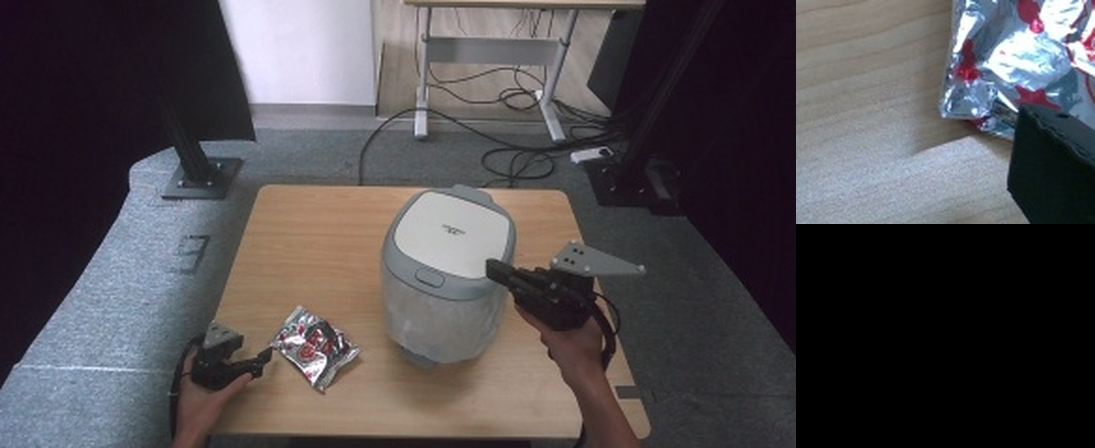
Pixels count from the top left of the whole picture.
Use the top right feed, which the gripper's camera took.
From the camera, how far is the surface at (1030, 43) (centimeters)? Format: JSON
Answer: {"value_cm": 15.3}
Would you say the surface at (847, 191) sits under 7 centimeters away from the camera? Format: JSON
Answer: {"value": false}
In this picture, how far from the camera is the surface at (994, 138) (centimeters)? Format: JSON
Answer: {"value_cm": 13.9}
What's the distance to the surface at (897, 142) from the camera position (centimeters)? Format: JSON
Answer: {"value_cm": 12.9}
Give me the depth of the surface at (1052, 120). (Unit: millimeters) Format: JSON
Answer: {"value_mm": 98}
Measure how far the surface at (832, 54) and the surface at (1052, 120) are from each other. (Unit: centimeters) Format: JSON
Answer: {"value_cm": 7.8}
